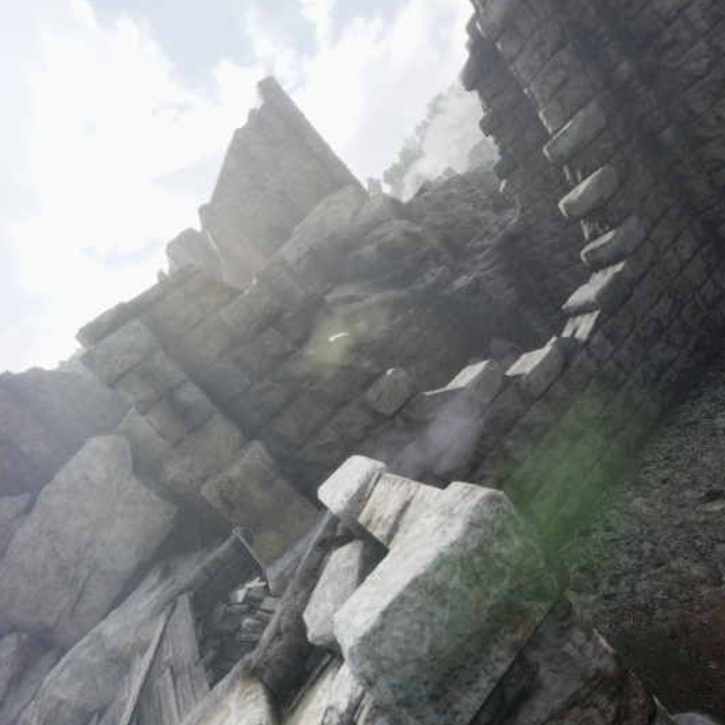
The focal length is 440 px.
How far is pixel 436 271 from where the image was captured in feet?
58.4

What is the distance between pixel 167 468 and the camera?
19010mm

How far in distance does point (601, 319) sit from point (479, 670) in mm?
7297

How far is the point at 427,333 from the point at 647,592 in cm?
1300

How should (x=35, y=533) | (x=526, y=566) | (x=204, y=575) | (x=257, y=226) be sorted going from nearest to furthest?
1. (x=526, y=566)
2. (x=204, y=575)
3. (x=35, y=533)
4. (x=257, y=226)

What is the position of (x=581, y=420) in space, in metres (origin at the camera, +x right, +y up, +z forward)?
(3.42, -0.91, 6.68)

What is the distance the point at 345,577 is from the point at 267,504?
321cm

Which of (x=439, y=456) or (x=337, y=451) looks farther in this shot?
(x=439, y=456)

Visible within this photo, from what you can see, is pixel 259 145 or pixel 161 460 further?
pixel 259 145

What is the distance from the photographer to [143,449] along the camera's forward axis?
2014 cm

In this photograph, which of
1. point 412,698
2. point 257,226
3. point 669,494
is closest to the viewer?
point 412,698

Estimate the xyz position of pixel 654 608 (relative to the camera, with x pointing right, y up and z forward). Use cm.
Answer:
(314, -265, 448)

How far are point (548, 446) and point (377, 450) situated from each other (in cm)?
270

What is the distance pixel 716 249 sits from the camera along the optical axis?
7956 mm

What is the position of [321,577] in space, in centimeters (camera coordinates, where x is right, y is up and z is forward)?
(-16, -87, 176)

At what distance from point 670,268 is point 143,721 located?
1365 centimetres

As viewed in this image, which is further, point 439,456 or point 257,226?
point 257,226

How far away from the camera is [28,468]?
2290cm

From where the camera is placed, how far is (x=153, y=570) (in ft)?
56.6

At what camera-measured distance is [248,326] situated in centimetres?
540

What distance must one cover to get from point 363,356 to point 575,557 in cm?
1084

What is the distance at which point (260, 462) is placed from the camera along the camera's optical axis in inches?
187

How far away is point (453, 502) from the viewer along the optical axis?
1.04 metres
